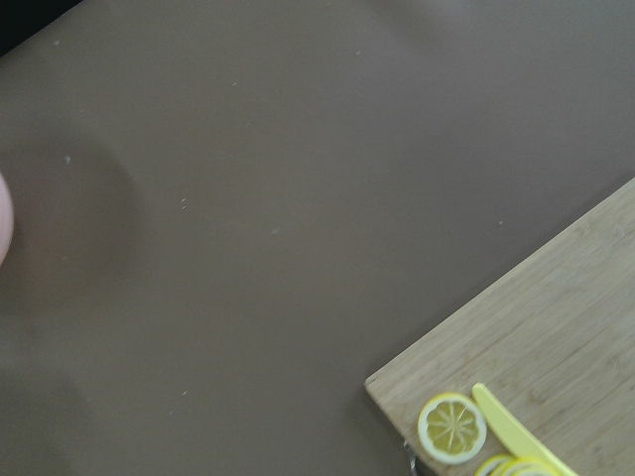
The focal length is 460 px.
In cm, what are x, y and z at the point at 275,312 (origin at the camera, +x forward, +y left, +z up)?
(43.2, 4.0, -6.8)

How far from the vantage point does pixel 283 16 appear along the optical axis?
1.508 ft

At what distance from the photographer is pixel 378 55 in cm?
45.1

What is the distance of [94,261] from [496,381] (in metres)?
0.39

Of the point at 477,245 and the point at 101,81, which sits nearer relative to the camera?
the point at 477,245

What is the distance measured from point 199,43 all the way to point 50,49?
6.11 inches

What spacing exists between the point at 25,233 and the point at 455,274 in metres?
0.42

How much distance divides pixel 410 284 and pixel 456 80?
0.20m

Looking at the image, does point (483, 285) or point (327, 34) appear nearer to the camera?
point (483, 285)

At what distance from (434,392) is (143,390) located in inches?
10.47

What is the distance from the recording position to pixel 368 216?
1.433ft

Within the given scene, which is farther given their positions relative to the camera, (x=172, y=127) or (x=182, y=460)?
(x=172, y=127)

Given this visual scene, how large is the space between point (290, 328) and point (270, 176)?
14.7 centimetres

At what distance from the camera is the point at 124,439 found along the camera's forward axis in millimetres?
428

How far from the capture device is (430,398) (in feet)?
1.32

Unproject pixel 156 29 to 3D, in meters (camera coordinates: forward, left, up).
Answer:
(0.465, 0.163, 0.213)

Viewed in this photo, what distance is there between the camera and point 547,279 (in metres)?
0.41

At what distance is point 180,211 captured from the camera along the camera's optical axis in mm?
446

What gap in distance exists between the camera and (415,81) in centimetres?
44.7

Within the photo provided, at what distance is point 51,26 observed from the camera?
0.47 meters

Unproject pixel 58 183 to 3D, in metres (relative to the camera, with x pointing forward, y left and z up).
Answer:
(0.454, 0.256, 0.056)
